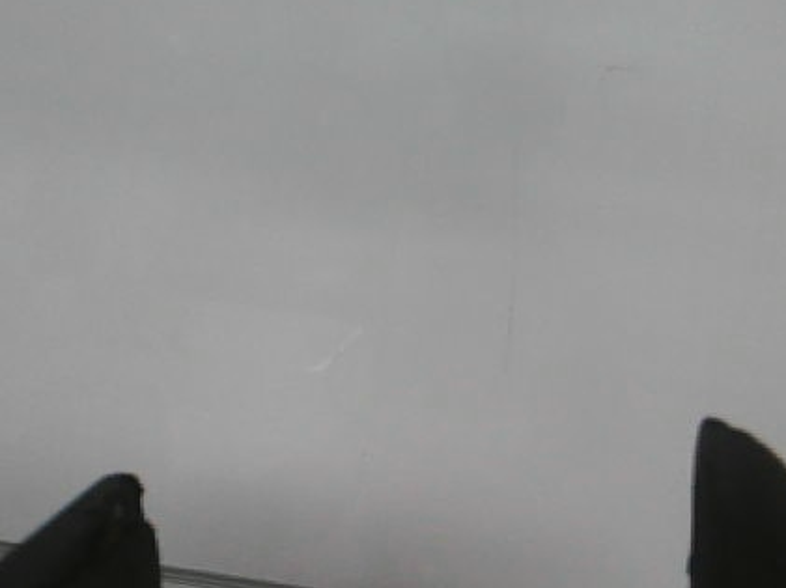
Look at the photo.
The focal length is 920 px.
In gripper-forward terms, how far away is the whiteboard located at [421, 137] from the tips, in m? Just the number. 0.205
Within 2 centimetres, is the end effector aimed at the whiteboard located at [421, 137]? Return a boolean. true
